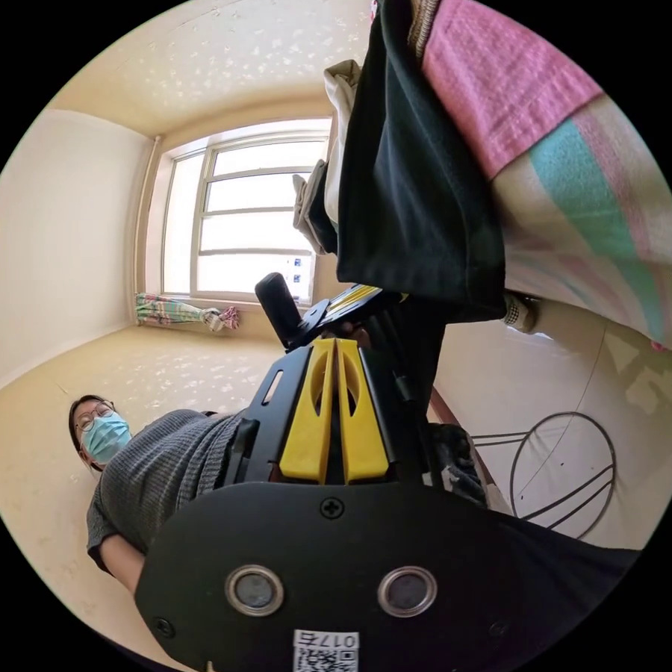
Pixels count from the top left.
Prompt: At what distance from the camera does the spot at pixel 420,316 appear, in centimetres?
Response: 38.9 centimetres

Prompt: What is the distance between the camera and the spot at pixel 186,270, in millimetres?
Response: 2046 millimetres

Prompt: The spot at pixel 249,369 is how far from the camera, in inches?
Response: 52.3 inches

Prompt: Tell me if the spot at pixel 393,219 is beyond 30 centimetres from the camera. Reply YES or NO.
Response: NO

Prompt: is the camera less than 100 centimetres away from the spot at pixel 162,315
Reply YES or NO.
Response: NO

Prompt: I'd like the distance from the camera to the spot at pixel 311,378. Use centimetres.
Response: 9.1 centimetres

